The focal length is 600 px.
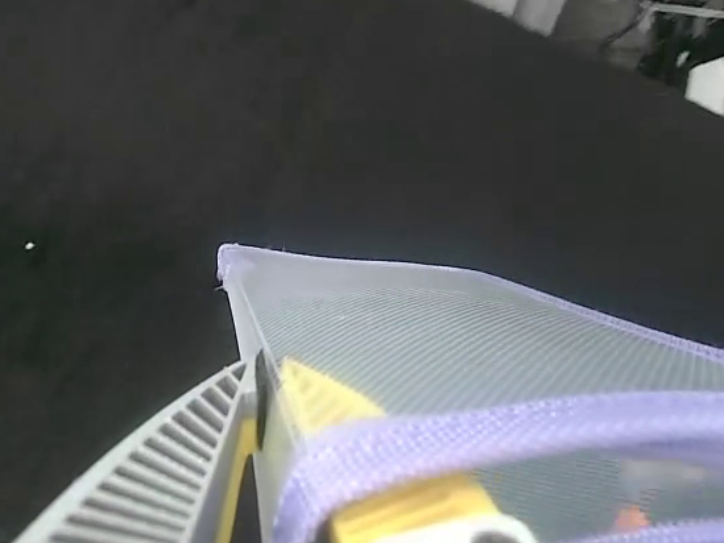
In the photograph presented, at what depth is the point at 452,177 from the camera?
32.7cm

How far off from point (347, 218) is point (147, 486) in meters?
0.227

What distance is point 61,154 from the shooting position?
0.284m

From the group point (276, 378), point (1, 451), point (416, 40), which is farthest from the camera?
point (416, 40)

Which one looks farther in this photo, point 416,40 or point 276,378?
point 416,40

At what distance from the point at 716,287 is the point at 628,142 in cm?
9.5

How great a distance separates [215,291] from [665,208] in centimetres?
25.5

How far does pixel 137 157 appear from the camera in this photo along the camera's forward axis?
0.956ft

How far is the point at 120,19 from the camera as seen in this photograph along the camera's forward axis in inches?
12.23

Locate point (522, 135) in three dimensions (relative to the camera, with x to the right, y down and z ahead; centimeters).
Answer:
(9.1, -7.7, 34.4)

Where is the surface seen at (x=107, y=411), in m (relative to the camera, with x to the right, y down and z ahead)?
(-0.111, 0.061, 0.259)

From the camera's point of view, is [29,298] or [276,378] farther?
[29,298]

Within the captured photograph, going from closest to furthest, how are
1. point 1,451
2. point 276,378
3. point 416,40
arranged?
point 276,378, point 1,451, point 416,40

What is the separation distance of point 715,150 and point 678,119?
0.029 meters

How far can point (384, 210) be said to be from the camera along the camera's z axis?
313 mm

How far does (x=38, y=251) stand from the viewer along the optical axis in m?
0.270

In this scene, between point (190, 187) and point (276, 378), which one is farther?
point (190, 187)

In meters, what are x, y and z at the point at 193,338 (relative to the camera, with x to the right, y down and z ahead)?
(-0.078, 0.031, 0.275)

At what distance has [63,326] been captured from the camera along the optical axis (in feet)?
0.866

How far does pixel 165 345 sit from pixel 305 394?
0.568ft

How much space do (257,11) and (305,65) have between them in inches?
1.63

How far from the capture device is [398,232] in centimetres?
31.1

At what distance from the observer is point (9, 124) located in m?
0.282
